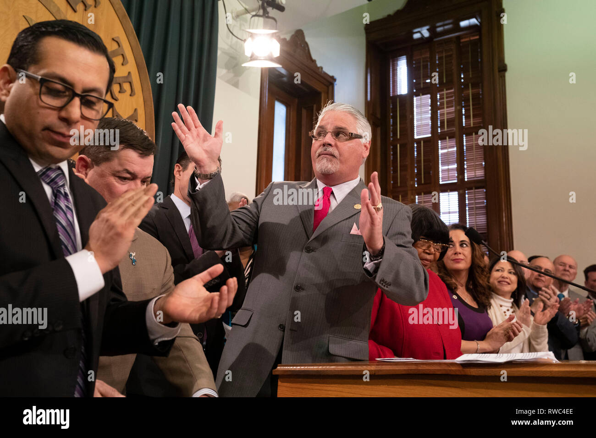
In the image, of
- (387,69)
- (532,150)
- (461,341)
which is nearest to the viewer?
(461,341)

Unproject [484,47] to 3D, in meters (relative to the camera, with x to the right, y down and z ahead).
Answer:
(2.21, -2.04, 6.11)

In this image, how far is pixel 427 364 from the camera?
1390 millimetres

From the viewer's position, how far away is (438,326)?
2.20 m

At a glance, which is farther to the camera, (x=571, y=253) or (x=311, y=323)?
(x=571, y=253)

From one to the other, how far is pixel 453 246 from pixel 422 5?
430 cm

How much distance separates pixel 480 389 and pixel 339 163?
3.27ft

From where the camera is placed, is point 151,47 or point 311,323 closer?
point 311,323

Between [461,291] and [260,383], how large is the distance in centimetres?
174

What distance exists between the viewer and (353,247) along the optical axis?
6.20ft

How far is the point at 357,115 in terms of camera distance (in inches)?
82.7

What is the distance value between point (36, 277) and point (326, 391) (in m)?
0.82

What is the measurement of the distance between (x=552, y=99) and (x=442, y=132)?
4.12 feet

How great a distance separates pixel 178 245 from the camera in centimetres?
246

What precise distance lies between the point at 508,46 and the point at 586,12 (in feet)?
2.74

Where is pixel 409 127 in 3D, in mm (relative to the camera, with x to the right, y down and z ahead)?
(1427, -1174, 6605)

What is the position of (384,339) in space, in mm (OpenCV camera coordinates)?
(357, 497, 2127)

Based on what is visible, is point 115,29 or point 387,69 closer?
point 115,29

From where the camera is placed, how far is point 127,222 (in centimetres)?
91

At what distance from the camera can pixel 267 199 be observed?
2047 millimetres

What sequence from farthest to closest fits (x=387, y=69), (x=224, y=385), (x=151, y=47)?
1. (x=387, y=69)
2. (x=151, y=47)
3. (x=224, y=385)

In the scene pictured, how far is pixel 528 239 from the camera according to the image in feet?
18.4

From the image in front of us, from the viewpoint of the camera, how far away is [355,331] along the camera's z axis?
71.0 inches
